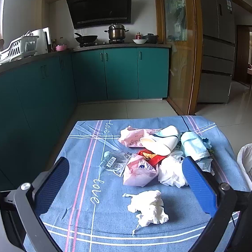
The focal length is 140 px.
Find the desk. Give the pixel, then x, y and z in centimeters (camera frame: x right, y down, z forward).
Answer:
[175,232], at (9.1, 19.8, 18.3)

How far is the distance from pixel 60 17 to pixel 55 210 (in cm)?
248.1

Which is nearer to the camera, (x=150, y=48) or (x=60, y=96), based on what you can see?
(x=60, y=96)

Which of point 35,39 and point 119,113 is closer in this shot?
point 35,39

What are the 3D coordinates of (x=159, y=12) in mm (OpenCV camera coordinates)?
(521, -1734, 1520)

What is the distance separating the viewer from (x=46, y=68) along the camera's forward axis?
929mm

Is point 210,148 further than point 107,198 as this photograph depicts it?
Yes

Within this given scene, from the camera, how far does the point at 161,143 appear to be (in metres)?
0.297

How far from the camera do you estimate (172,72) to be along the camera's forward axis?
160.4 cm

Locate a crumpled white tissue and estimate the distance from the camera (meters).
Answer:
[148,208], 0.196 meters

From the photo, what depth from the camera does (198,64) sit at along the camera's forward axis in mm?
1102

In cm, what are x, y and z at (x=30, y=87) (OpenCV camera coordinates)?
(-64.3, -24.8, 73.1)

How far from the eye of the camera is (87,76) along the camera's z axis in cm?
164.4

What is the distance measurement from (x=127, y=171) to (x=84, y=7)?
2.128 metres

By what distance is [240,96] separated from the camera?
83.37 inches

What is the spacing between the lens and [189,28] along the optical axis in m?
0.971

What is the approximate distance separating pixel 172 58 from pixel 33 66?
154.2cm

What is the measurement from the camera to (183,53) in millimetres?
1218

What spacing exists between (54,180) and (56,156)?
1.106 metres
